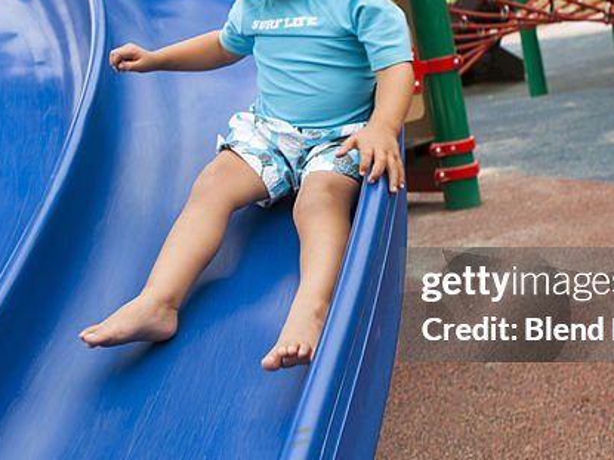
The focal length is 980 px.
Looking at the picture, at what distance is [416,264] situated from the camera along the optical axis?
4.04m

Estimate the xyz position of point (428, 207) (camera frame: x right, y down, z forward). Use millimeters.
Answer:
(642, -125, 5268)

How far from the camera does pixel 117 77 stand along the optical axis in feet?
8.30

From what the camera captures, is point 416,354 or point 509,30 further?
point 509,30

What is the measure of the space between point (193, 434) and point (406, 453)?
0.99 metres

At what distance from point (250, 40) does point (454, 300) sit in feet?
5.86

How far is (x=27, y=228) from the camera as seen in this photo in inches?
81.8

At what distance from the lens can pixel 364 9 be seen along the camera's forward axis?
1877mm

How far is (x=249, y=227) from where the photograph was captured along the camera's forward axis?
6.56 feet

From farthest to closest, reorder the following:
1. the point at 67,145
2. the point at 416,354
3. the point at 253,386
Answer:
the point at 416,354 → the point at 67,145 → the point at 253,386

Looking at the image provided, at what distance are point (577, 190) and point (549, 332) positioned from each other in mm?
1976

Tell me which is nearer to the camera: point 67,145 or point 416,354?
point 67,145

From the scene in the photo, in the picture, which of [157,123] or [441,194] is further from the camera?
[441,194]

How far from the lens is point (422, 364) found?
307 centimetres

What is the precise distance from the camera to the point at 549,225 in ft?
13.9

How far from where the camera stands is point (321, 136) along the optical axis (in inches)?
77.4

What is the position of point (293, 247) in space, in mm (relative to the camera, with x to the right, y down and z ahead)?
(-27, 32, 1897)

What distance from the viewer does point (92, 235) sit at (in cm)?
210

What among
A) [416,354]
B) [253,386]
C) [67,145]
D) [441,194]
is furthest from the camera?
[441,194]

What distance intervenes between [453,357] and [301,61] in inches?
54.3

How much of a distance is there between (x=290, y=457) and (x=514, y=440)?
1231mm

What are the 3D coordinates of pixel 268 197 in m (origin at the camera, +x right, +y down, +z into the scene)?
(-0.08, -0.07, 1.98)

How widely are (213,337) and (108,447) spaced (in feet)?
0.85
